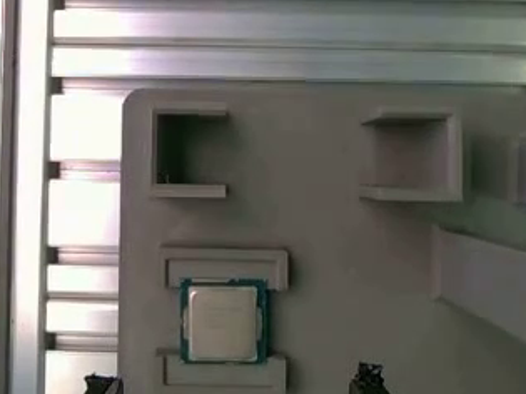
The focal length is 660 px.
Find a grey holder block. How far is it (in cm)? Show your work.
Pixel: (182, 262)
Endpoints: (162, 266), (287, 270)
Span in pixels = sqrt((287 - 162)^2 + (270 - 266)^2) = 125 px
True span: about 5.5 cm
Depth = focal length * true span / span in pixels = 660 * 5.5 / 125 = 29.0 cm
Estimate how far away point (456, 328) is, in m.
0.298
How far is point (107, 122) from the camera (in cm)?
31.2
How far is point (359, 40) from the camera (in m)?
0.311
